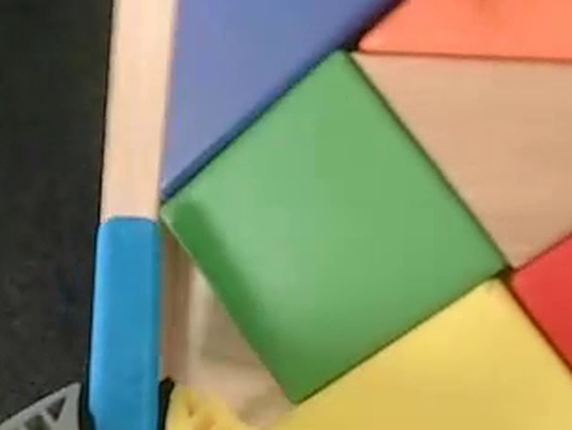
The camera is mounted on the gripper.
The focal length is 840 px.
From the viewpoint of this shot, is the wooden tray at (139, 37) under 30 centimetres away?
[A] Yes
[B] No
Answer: [A] Yes
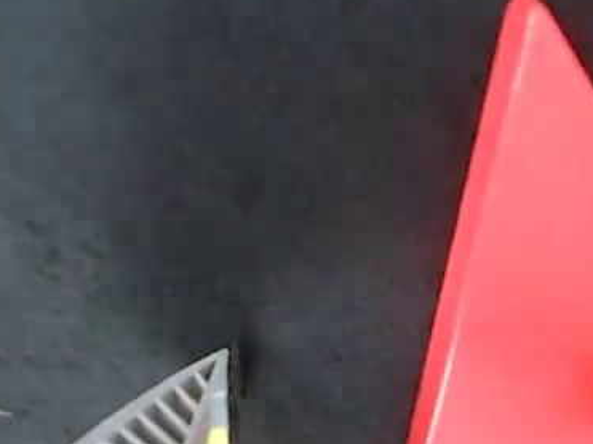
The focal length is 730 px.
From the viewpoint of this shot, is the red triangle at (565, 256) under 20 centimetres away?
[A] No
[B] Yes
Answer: [B] Yes
